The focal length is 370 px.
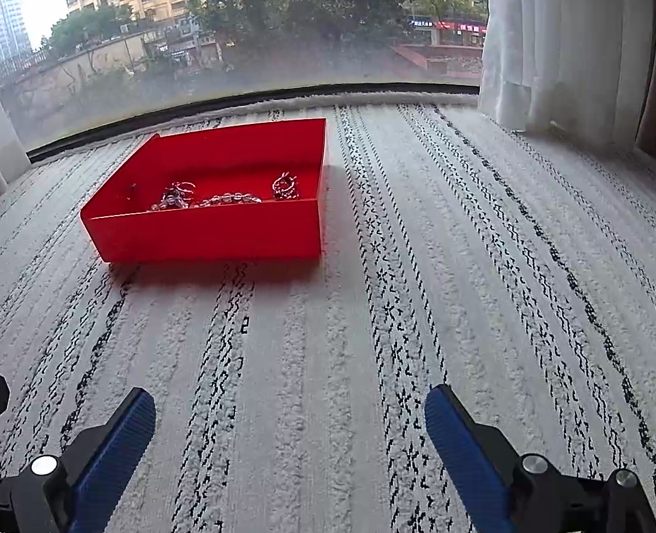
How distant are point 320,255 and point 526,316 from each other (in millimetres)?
161

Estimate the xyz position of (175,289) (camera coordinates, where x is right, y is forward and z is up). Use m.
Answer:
(-0.117, 0.267, -0.017)

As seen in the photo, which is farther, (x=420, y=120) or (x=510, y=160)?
(x=420, y=120)

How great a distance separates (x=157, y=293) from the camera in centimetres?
26.3

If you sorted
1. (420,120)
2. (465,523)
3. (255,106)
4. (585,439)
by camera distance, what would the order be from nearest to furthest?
(465,523)
(585,439)
(420,120)
(255,106)

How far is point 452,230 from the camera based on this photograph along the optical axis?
30.3 centimetres

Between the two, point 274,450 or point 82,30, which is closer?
point 274,450

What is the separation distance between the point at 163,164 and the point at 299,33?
1.120ft

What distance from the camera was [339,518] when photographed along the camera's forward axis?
0.467 feet

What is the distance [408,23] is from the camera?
52.7 centimetres

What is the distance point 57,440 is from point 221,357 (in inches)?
4.94

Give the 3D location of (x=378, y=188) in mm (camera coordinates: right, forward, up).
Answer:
(51, 362, 77)

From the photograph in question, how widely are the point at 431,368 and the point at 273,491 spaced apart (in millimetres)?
112

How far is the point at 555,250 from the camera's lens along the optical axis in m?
0.28

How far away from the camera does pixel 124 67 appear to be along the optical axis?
53.6 centimetres

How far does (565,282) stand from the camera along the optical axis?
9.86 inches

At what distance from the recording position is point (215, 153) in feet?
1.31

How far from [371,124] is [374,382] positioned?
41.3 cm

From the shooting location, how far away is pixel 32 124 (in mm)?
566

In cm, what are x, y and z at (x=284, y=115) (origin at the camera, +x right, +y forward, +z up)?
(-6.6, 56.3, 24.7)

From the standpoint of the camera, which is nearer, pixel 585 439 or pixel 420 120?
pixel 585 439

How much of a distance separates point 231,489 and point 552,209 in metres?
0.37

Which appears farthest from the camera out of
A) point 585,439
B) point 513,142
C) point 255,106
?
point 255,106
